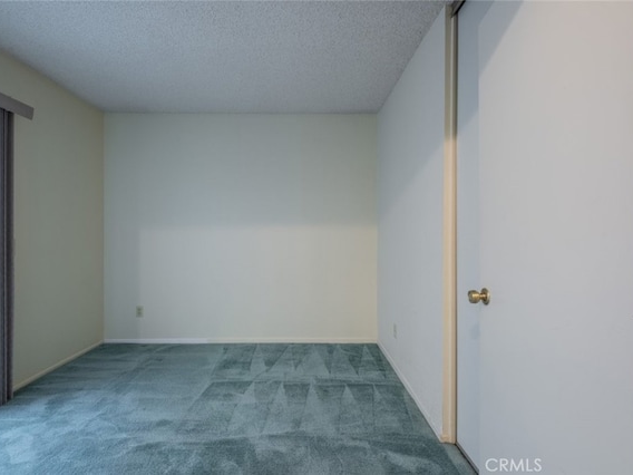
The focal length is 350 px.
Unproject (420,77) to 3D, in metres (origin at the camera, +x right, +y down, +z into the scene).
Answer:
(0.68, -1.04, 2.28)

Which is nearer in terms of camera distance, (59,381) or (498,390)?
(498,390)

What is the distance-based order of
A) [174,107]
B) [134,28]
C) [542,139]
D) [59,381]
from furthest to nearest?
[174,107] → [59,381] → [134,28] → [542,139]

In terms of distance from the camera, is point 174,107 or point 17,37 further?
point 174,107

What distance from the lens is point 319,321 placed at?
3.66 m

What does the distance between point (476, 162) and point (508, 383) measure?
38.2 inches

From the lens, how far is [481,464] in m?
1.32

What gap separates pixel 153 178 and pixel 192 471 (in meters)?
2.82

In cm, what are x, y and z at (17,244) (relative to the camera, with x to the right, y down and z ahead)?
(-220, 5, 248)

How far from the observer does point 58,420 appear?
208 centimetres

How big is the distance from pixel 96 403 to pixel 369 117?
341cm

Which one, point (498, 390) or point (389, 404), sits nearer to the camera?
point (498, 390)

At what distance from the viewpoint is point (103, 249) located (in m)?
3.56

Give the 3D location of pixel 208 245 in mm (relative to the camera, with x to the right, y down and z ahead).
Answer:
(-1138, 87, 3625)

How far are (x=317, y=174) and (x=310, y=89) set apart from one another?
906mm

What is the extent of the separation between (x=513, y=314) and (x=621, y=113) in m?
0.65

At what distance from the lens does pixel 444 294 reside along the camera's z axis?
188 centimetres

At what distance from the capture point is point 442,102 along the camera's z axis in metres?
1.90

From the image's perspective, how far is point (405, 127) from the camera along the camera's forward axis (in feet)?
8.61

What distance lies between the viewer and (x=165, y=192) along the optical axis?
3.59 m

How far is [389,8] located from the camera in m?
1.94

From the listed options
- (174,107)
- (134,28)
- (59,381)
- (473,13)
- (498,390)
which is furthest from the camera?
(174,107)

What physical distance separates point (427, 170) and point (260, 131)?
208cm
